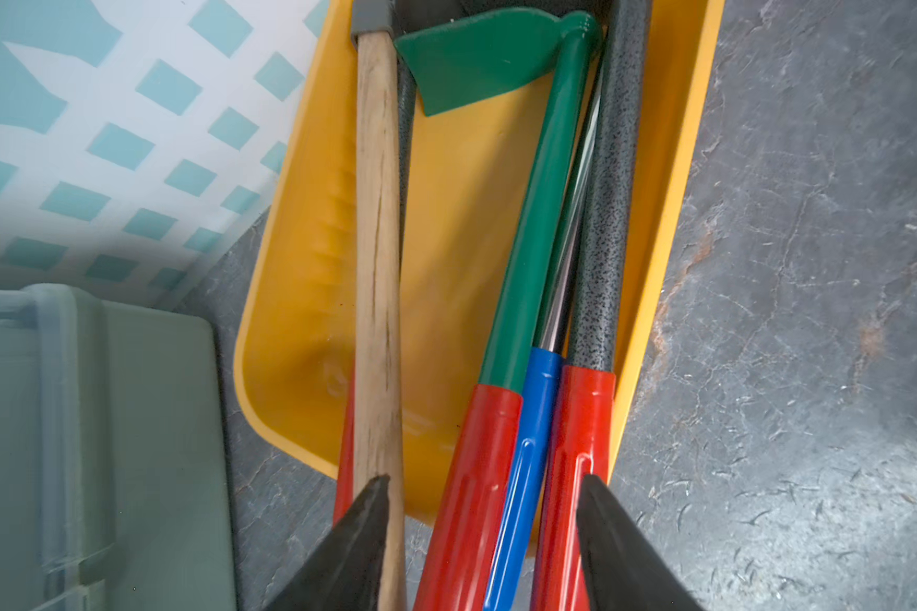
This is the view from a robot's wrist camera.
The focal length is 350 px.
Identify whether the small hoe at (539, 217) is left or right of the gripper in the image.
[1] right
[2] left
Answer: [1] right
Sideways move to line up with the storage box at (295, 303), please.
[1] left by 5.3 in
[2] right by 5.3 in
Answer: [1] left by 5.3 in
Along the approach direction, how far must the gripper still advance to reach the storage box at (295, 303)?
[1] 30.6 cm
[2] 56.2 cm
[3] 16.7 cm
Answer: [3] 16.7 cm
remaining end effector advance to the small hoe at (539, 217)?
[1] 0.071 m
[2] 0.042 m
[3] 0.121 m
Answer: [3] 0.121 m
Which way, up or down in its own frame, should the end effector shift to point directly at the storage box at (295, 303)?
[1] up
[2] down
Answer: [2] down
